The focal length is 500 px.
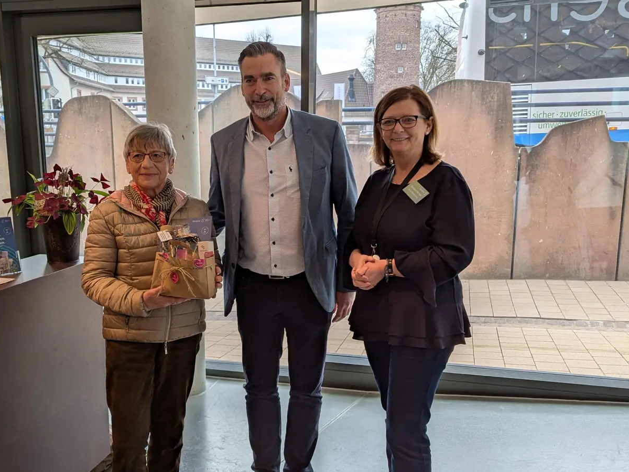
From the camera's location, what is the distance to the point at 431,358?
1767mm

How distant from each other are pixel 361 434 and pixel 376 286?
127 centimetres

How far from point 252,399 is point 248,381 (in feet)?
0.27

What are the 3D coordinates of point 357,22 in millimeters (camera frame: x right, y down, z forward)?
(257, -1286, 3030)

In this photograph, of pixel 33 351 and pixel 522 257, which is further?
pixel 522 257

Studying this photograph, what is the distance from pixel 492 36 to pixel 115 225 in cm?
246

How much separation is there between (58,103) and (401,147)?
8.20 feet

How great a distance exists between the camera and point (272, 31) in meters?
3.08

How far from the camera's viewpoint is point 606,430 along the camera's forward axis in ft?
9.25

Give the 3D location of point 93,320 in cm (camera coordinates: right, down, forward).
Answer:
(-104, 40, 228)

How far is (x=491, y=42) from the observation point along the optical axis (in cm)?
303

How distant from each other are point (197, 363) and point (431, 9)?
8.43ft

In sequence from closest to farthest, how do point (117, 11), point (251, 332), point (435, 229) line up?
point (435, 229) < point (251, 332) < point (117, 11)

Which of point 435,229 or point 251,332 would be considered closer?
point 435,229

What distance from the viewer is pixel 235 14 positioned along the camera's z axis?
10.2ft

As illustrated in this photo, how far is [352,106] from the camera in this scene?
316cm

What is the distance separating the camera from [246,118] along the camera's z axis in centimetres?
208

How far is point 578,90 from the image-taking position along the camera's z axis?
3.00 m

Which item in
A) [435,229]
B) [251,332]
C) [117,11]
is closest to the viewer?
[435,229]

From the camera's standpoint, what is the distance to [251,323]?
2065 mm

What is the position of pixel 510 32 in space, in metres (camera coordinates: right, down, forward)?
(1.14, -1.19, 3.00)

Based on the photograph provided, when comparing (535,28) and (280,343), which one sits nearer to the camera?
(280,343)

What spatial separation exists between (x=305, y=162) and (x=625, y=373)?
8.23 feet
